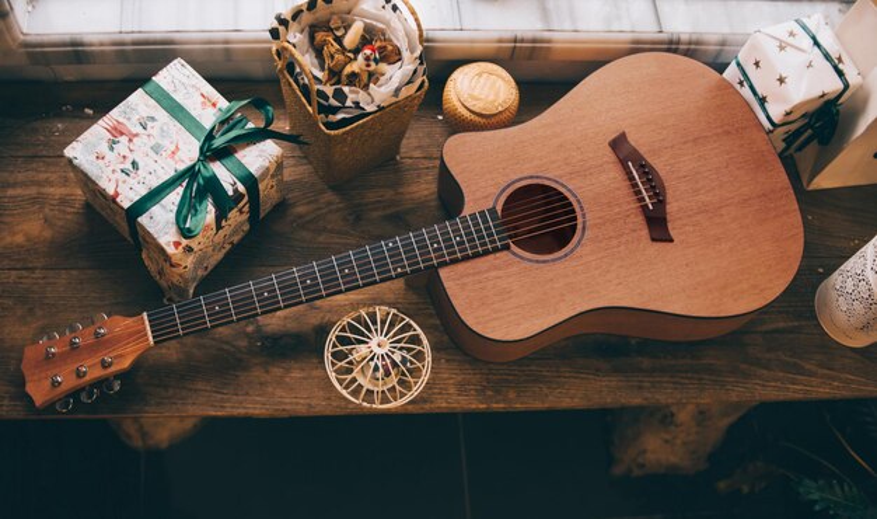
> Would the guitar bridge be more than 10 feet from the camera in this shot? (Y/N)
N
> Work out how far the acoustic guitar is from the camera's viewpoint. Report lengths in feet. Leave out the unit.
5.1
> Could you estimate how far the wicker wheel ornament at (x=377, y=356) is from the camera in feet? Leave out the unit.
5.1
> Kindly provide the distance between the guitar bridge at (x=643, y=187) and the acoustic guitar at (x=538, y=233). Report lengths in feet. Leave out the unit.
0.5
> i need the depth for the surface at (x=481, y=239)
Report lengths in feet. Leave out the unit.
5.0
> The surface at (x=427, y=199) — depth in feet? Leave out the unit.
5.5
